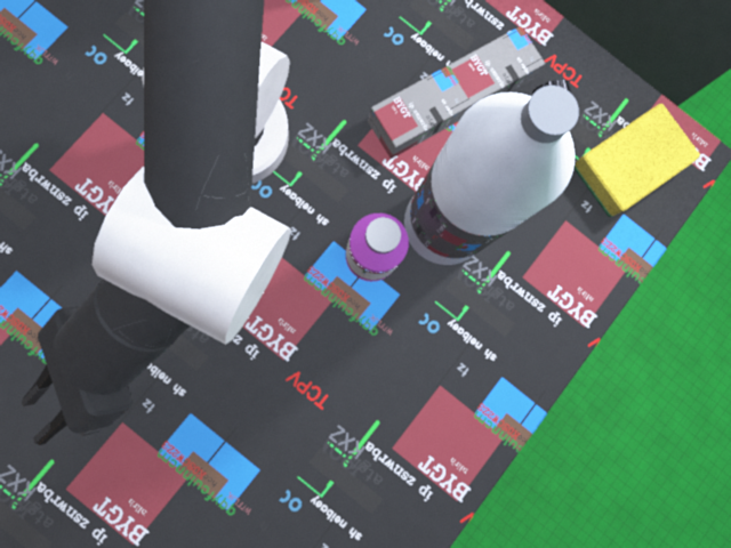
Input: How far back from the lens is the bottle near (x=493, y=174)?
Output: Roughly 444 millimeters.
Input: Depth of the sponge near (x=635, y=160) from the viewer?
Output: Roughly 694 millimeters.
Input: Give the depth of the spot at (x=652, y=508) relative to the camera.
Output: Roughly 1576 millimeters.
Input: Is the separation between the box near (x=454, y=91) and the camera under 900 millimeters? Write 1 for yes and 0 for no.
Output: 1
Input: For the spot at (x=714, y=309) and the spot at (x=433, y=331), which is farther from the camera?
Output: The spot at (x=714, y=309).
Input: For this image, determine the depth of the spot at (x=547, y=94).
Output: Roughly 396 millimeters.
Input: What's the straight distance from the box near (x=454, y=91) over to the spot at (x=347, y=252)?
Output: Roughly 197 millimeters.
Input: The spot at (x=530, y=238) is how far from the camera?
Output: Roughly 708 millimeters.
